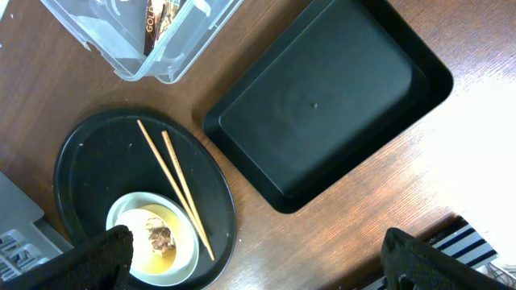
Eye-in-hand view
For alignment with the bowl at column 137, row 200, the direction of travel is left.
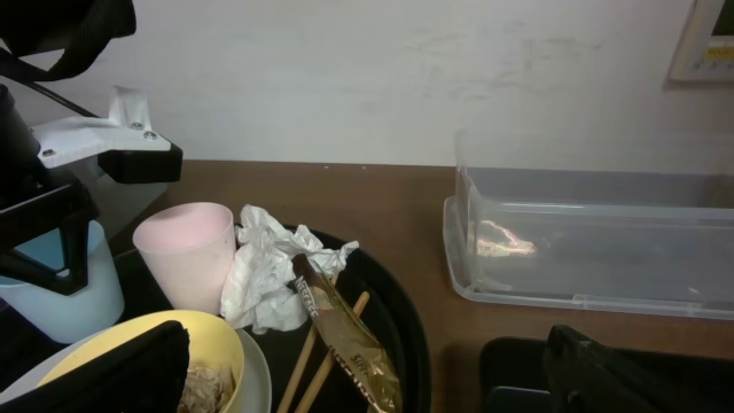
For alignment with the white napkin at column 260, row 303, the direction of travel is left.
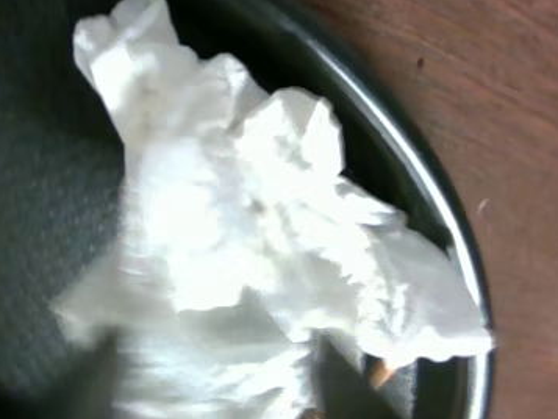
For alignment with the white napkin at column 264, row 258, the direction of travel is right.
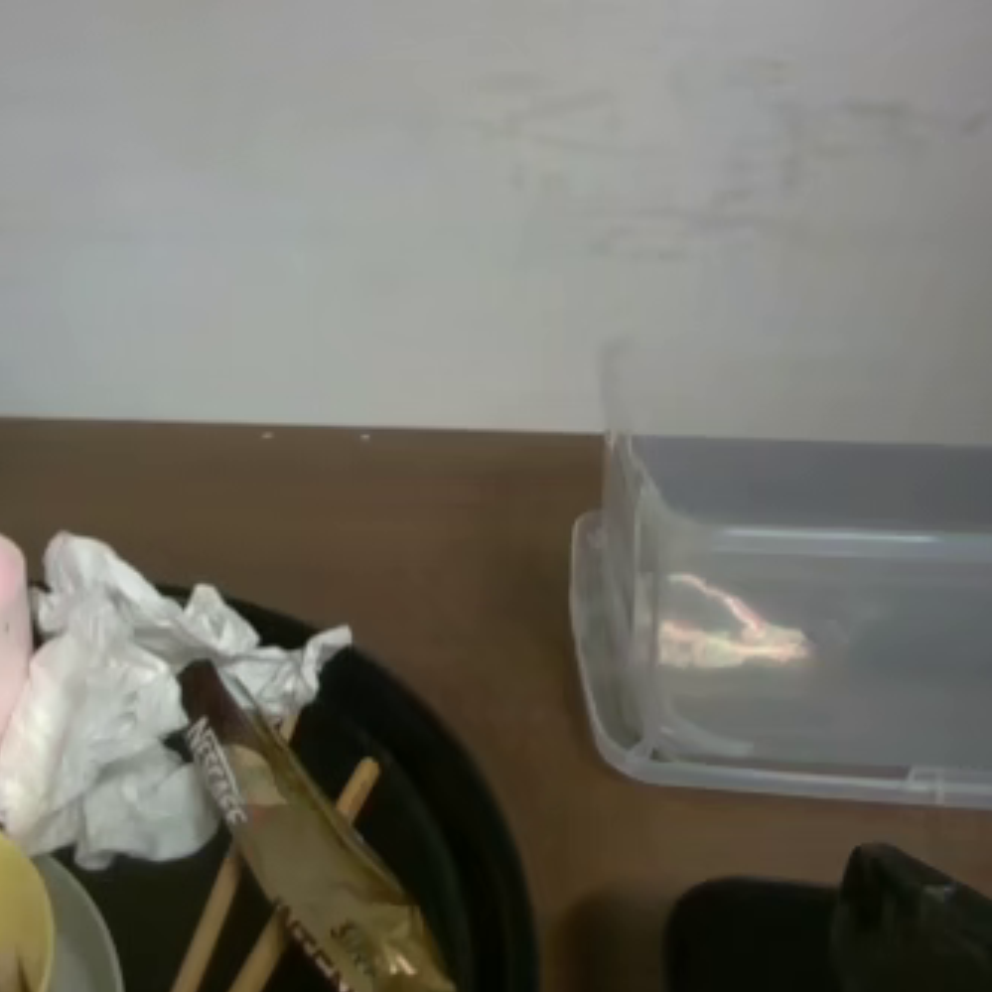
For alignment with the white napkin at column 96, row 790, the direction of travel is left.
